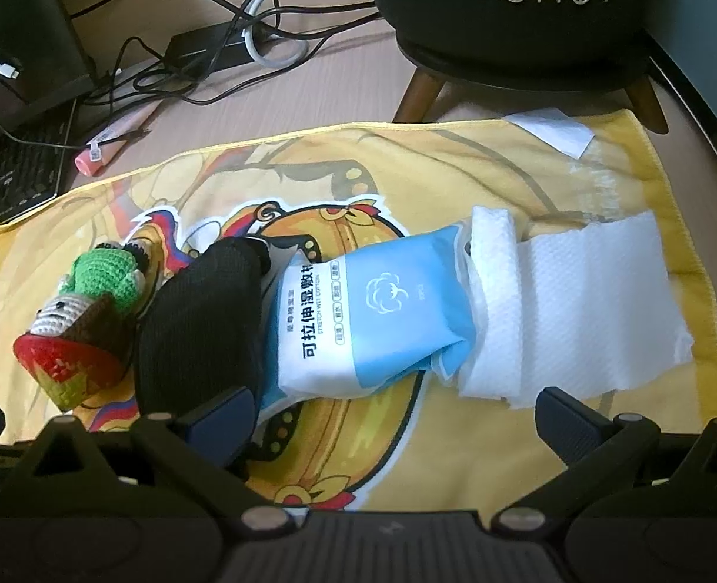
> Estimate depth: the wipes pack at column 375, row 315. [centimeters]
approximately 19.0 centimeters
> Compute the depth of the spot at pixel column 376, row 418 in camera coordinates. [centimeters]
approximately 21.0 centimeters
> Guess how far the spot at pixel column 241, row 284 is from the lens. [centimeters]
approximately 22.2 centimeters
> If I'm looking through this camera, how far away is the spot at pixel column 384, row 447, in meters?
approximately 0.202 meters
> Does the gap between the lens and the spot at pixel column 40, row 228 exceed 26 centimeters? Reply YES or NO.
YES
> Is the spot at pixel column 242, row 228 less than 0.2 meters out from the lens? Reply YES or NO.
NO
